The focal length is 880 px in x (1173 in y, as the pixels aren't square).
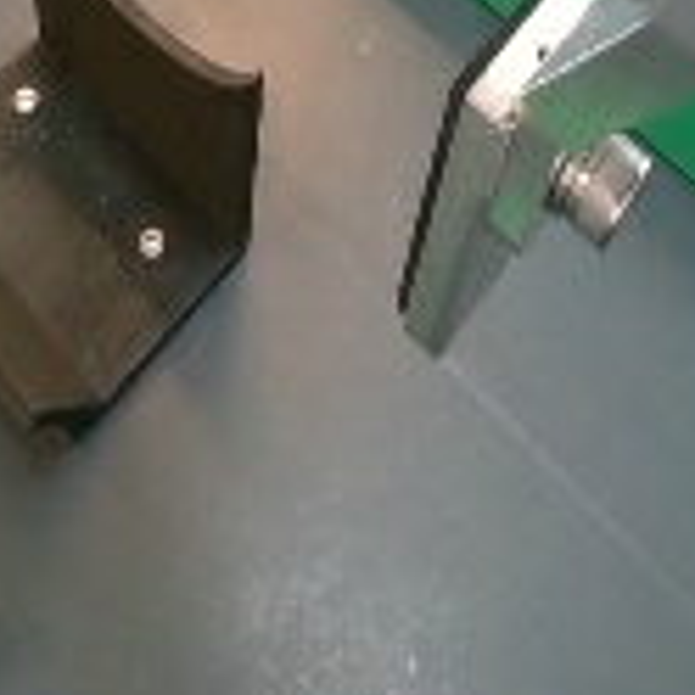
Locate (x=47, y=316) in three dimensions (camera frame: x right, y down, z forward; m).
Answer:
(-0.109, -0.008, 0.308)

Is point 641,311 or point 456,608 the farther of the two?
point 641,311

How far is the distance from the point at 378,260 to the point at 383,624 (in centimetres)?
10.7

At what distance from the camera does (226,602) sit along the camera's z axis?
289 mm

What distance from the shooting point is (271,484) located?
0.307 metres

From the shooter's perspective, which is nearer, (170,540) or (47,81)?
(170,540)

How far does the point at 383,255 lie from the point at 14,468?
0.504 ft

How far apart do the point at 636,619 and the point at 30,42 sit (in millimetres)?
290

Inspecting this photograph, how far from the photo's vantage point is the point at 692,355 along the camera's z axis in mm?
356

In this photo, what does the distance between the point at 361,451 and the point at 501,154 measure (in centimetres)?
21.1

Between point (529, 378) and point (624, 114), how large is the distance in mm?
243

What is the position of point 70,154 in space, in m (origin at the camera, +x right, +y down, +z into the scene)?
(-0.111, -0.058, 0.336)

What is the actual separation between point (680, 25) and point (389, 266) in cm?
25.8

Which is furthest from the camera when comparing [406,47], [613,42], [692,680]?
[406,47]

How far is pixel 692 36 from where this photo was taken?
0.093 m

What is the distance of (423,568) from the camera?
0.306m

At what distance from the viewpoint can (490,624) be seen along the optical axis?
0.303 metres

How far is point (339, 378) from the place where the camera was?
1.075 ft

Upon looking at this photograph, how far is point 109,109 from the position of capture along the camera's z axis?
1.137 feet

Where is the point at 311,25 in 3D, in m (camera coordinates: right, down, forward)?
(-0.016, -0.110, 0.393)

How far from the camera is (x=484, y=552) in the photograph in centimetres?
31.2

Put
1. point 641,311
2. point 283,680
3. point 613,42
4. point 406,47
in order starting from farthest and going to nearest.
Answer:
point 406,47, point 641,311, point 283,680, point 613,42

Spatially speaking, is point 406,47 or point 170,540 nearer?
point 170,540
